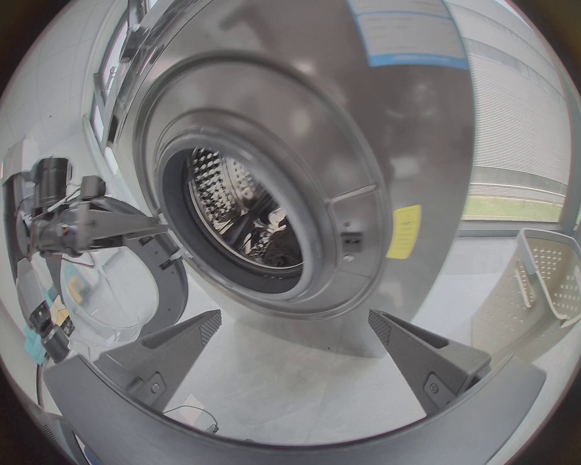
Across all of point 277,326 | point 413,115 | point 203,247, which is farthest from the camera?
point 277,326

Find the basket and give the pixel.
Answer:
(539, 291)

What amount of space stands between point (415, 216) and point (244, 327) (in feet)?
2.246

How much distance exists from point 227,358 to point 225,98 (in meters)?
0.724

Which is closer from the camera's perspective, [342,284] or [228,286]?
[342,284]

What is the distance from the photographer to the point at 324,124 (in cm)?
9.2

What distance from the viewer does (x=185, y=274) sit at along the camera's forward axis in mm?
358

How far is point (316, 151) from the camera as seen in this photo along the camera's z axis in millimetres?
108

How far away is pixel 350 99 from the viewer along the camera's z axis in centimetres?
7.5

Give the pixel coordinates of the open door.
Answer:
[120,291]

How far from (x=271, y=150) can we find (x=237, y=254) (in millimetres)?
319

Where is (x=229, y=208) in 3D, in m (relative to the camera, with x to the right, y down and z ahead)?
(-0.230, -0.088, 0.558)

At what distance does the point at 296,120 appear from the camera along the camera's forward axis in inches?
3.84

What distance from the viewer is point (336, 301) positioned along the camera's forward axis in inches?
8.80

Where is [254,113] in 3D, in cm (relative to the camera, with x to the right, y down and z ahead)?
(-2.9, -9.3, 10.4)

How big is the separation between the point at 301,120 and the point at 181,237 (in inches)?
13.14

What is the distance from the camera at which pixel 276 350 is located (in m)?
0.473

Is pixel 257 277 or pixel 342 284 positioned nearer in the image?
pixel 342 284

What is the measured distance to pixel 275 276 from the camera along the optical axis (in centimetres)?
33.8
